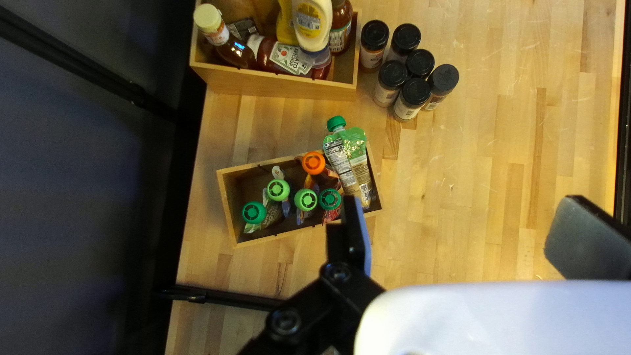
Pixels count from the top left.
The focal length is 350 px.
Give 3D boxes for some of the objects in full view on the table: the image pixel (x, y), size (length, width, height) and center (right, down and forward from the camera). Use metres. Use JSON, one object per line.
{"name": "spice jar", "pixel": [415, 91], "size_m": [0.042, 0.040, 0.110], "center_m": [0.159, -0.127, 0.598]}
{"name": "spice jar", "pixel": [392, 75], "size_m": [0.041, 0.041, 0.108], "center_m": [0.124, -0.155, 0.605]}

